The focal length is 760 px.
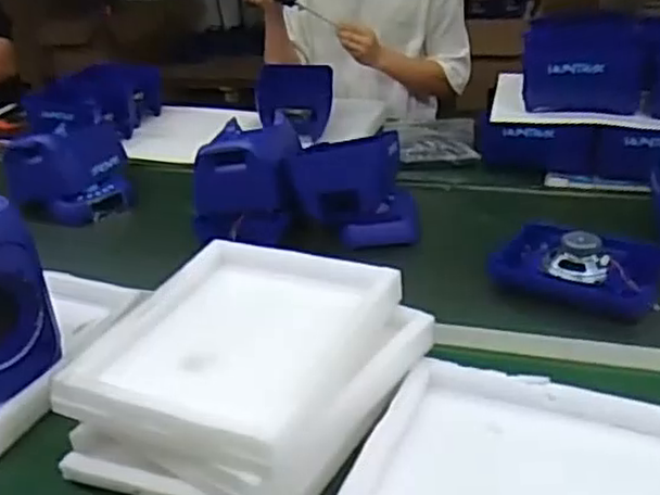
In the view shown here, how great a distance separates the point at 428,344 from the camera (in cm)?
98.6

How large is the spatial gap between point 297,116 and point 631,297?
929mm

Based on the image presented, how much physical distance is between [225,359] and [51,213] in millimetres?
788

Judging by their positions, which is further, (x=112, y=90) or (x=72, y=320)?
(x=112, y=90)

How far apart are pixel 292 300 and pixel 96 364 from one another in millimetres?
256

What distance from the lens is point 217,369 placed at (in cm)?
86.4

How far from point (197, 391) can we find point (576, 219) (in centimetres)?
94.9

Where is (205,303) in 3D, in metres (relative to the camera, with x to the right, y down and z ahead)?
(-0.161, 0.073, 0.979)

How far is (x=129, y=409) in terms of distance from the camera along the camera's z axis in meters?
0.794

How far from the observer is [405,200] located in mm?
1467

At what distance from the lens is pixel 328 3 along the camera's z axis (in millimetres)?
1998

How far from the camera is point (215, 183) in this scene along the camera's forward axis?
1.372m

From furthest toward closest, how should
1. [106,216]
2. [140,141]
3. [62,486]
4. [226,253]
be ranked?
1. [140,141]
2. [106,216]
3. [226,253]
4. [62,486]

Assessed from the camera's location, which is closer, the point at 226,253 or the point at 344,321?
the point at 344,321

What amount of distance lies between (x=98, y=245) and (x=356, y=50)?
2.584ft

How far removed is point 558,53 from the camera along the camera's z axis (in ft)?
5.222

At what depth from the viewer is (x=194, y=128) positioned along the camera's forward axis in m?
2.026

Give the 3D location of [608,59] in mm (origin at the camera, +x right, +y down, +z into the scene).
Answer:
(548, -371, 1519)

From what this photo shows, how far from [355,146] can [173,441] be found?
74.2 cm

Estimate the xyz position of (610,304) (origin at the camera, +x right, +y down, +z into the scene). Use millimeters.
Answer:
(404, 82, 1111)

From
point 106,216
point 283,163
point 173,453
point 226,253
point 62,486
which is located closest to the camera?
point 173,453

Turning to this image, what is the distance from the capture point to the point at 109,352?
2.897 feet

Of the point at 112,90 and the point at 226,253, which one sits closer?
the point at 226,253
